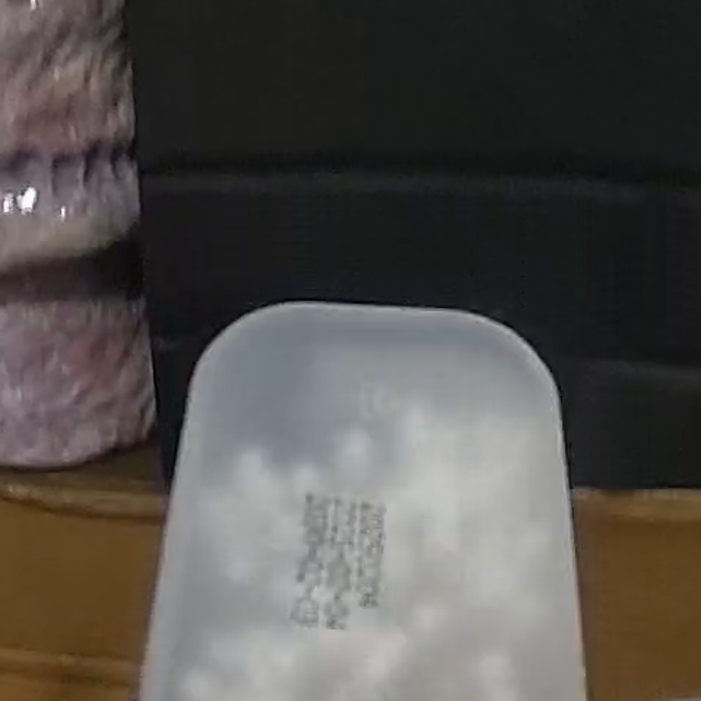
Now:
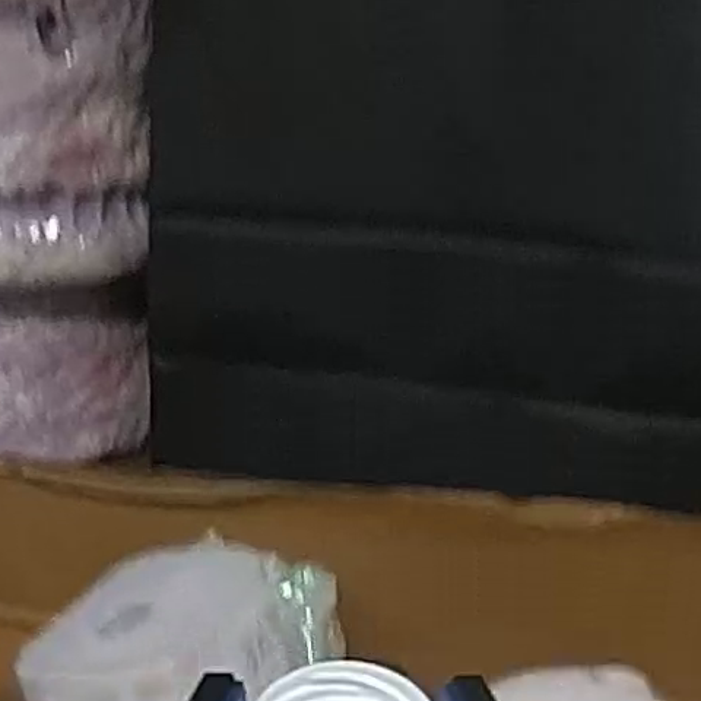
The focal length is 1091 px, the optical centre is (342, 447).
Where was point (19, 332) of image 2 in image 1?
[0, 320]
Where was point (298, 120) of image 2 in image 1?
[305, 52]
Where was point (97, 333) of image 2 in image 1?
[88, 314]
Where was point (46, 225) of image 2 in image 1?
[20, 196]
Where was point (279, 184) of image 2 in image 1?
[287, 128]
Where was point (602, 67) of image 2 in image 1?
out of view
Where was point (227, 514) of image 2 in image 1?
hidden
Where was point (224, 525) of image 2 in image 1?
hidden
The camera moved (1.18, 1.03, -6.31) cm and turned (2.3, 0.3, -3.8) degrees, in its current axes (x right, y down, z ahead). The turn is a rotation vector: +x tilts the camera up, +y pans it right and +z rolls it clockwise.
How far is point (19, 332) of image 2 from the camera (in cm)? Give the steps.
Same point in image 1: (0, 320)
Lens distortion: too large to triangulate
Depth ~ 50.6 cm
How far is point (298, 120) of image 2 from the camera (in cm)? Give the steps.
Same point in image 1: (305, 52)
Lens distortion: too large to triangulate
Depth ~ 42.8 cm
